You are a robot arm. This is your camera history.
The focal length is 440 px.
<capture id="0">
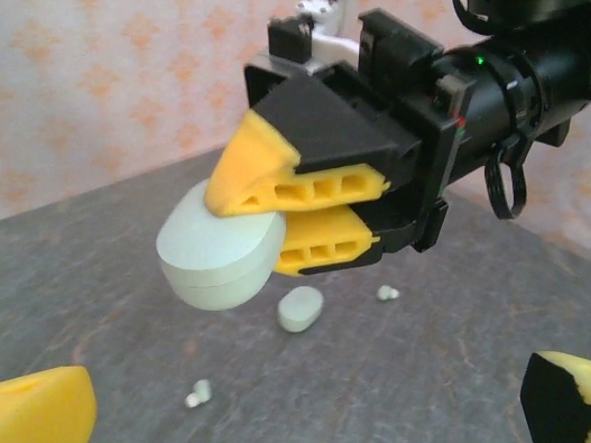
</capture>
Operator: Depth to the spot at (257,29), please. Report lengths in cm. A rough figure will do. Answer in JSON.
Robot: {"answer_cm": 79}
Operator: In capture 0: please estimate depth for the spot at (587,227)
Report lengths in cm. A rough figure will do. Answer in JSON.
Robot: {"answer_cm": 72}
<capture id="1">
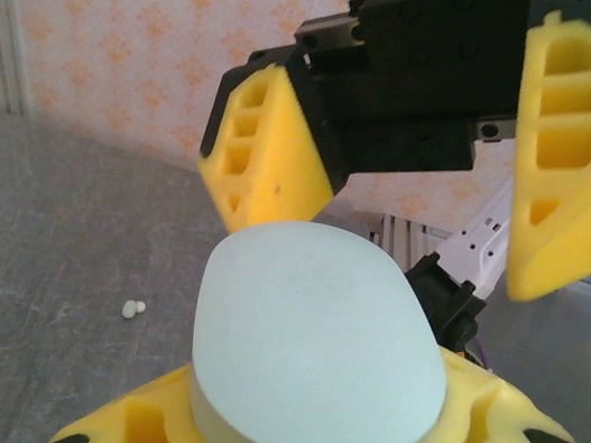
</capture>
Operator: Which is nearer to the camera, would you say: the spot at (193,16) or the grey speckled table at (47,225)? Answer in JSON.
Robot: {"answer": "grey speckled table at (47,225)"}
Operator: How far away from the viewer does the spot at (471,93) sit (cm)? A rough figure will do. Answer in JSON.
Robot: {"answer_cm": 15}
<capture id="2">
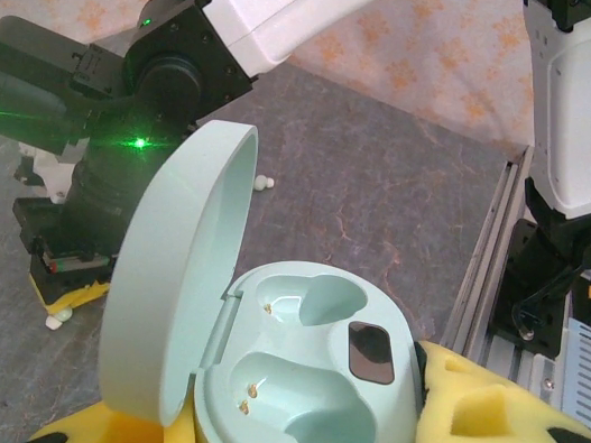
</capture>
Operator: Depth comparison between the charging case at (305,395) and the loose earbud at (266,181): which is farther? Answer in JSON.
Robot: {"answer": "loose earbud"}
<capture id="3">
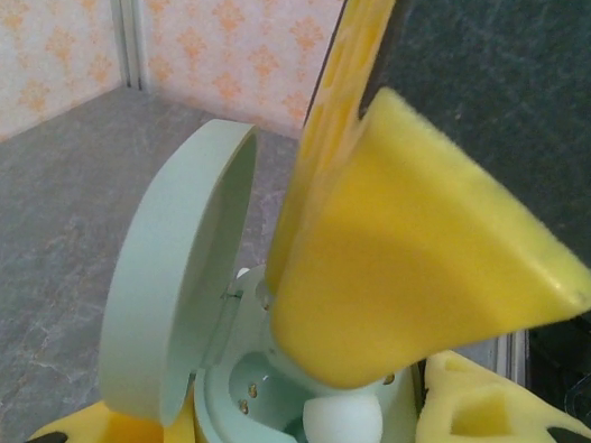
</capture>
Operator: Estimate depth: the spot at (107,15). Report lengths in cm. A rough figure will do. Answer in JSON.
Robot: {"answer_cm": 77}
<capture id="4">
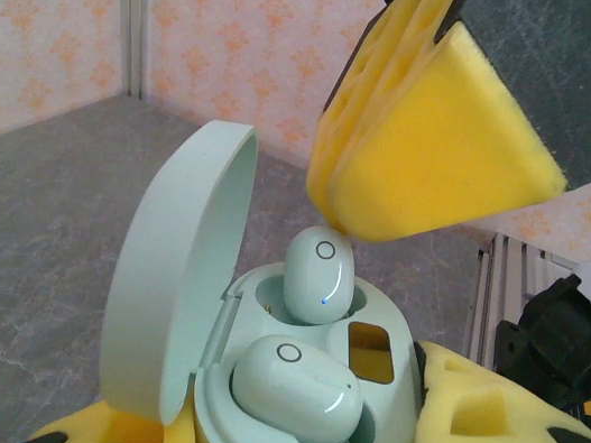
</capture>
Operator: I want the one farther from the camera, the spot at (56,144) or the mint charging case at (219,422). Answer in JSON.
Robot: {"answer": "spot at (56,144)"}
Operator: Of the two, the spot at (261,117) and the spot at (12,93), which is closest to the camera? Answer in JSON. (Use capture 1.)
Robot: {"answer": "spot at (261,117)"}
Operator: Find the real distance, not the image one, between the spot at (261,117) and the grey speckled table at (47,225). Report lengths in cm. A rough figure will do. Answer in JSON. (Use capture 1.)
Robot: {"answer_cm": 56}
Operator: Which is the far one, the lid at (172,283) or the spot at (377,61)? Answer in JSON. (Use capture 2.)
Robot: {"answer": "spot at (377,61)"}
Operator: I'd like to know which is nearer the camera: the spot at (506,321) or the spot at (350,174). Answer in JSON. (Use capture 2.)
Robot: {"answer": "spot at (506,321)"}
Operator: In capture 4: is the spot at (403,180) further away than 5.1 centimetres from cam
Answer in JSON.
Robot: {"answer": true}
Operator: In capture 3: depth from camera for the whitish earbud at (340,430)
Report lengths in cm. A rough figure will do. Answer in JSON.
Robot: {"answer_cm": 6}
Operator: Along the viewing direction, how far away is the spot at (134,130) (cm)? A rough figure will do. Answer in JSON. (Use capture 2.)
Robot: {"answer_cm": 27}
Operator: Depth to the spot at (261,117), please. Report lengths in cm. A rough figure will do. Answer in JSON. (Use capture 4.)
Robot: {"answer_cm": 80}
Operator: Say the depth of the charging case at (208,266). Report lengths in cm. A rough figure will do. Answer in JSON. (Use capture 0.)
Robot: {"answer_cm": 14}
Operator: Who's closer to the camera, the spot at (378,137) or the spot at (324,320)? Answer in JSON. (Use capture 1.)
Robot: {"answer": "spot at (324,320)"}
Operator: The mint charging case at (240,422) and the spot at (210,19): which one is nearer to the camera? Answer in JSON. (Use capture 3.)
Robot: {"answer": "mint charging case at (240,422)"}
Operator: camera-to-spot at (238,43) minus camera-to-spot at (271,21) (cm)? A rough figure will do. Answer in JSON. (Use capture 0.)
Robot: {"answer_cm": 55}
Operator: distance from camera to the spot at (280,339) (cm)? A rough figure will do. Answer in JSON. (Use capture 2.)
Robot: {"answer_cm": 8}
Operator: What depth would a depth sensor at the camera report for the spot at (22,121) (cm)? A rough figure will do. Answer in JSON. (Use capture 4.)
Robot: {"answer_cm": 69}
